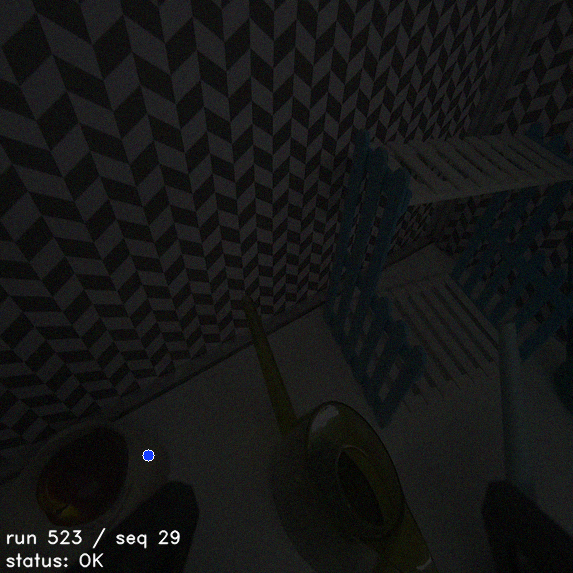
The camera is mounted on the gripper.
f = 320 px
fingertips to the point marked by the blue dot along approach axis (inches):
8.0
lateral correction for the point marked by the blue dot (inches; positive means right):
-7.8
